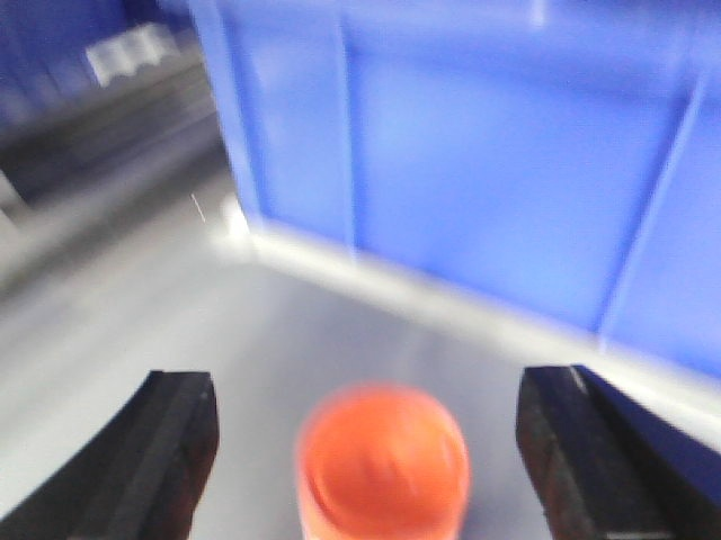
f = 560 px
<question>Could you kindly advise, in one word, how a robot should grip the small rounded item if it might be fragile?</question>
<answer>Gently</answer>
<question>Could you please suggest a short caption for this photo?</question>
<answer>Orange object between dark gripper fingers</answer>
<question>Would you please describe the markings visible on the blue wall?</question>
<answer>It has upright lines or ridges that divide it into plain panels.</answer>
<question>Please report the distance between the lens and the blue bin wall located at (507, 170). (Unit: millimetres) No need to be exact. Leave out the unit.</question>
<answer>229</answer>
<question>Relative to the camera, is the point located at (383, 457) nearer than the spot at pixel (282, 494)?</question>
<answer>Yes.</answer>
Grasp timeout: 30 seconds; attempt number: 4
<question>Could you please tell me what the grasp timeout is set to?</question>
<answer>30 seconds</answer>
